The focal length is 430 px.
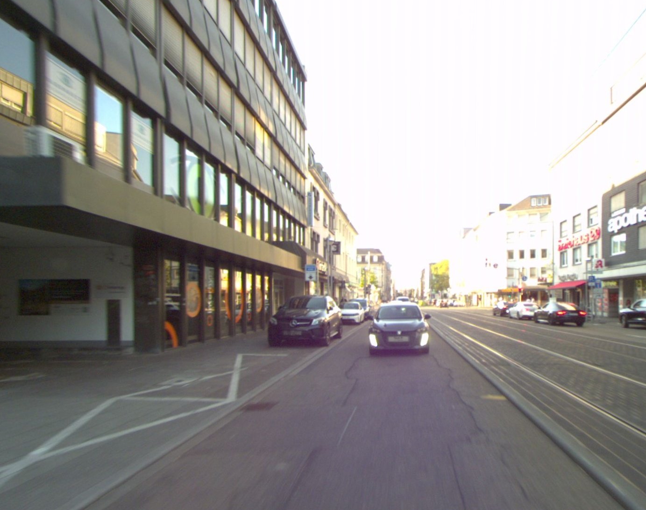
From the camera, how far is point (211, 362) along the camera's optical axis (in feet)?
38.6

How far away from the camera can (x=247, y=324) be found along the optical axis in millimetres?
19041

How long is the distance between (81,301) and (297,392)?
7.97 m

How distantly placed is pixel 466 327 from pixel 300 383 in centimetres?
1554

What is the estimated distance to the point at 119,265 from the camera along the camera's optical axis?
42.6ft

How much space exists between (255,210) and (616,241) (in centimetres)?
2721

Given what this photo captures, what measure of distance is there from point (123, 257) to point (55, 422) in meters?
7.12

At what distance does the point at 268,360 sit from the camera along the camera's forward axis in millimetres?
11938

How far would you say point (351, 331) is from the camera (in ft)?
70.9

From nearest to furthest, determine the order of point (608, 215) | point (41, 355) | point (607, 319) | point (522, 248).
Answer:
point (41, 355) < point (607, 319) < point (608, 215) < point (522, 248)

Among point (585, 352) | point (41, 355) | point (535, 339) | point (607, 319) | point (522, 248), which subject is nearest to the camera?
point (585, 352)

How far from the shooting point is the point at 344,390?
7.75 meters

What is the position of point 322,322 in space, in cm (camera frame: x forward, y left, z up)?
(1385, -10, -224)

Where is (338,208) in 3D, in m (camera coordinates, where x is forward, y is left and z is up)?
(44.79, -2.09, 4.55)

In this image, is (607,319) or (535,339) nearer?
(535,339)

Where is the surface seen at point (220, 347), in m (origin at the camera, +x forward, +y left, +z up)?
(15.07, 3.31, -3.21)

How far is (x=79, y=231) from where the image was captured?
13192mm

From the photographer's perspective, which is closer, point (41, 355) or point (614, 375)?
point (614, 375)

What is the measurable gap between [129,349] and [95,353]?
2.62 ft

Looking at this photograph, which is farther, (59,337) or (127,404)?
(59,337)

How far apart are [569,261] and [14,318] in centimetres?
4115

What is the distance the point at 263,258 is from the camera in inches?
660

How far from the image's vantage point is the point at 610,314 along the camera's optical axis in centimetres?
2990
